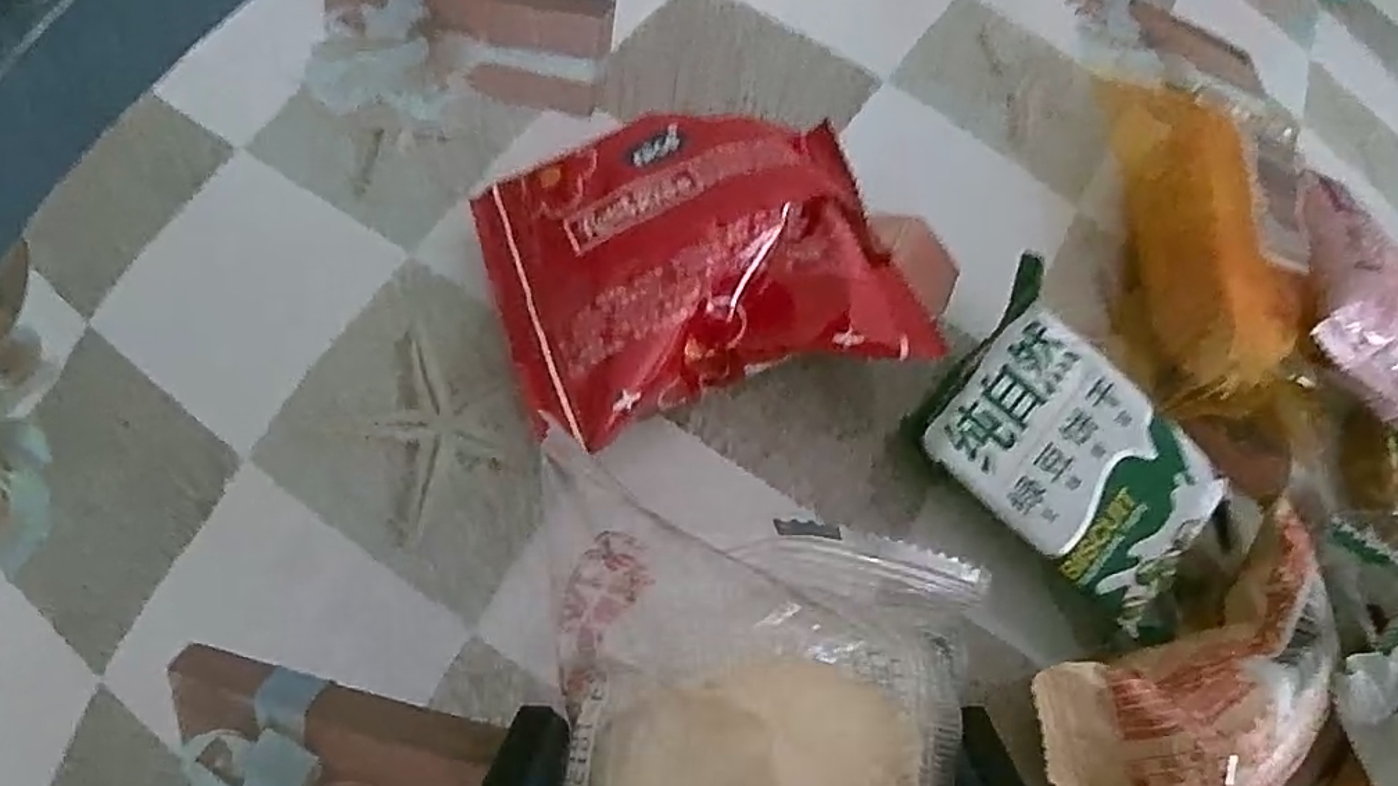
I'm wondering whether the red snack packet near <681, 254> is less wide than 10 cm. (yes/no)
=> Yes
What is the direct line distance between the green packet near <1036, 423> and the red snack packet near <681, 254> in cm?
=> ~7.9 cm
